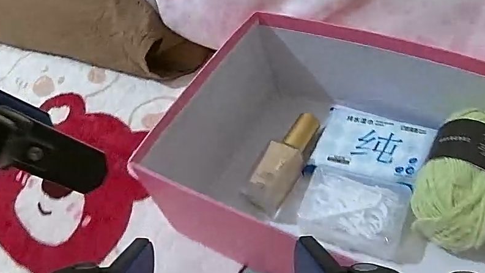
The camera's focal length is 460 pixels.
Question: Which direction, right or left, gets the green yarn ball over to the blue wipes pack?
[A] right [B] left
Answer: B

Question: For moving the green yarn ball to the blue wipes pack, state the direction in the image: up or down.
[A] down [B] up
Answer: B

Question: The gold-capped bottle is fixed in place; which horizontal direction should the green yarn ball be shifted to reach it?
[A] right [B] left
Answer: B

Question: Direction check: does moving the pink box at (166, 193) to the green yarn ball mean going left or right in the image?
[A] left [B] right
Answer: B

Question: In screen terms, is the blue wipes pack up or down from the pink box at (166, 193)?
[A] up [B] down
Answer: A

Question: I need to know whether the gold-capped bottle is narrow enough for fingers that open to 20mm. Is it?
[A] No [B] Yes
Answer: A

